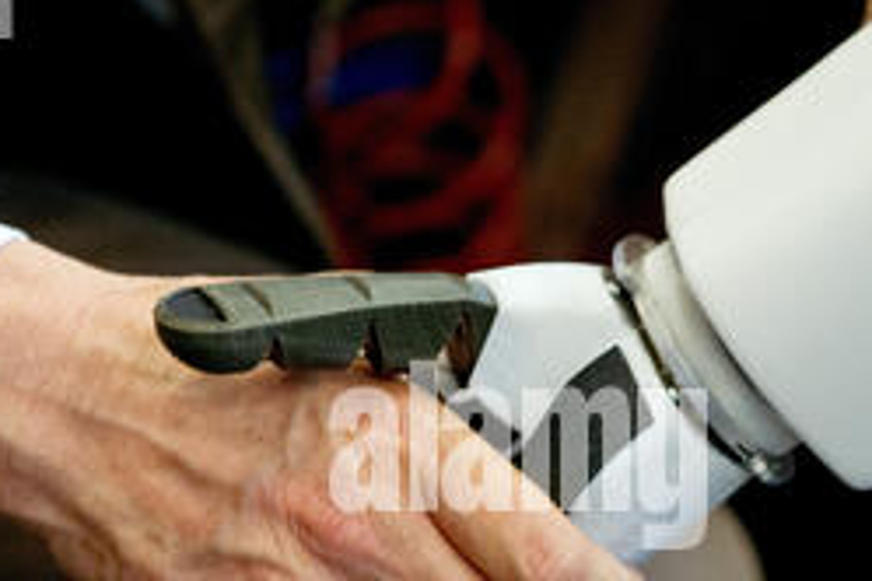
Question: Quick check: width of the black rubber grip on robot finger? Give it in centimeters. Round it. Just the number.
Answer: 2

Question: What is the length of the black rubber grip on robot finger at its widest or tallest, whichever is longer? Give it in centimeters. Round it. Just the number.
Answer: 7

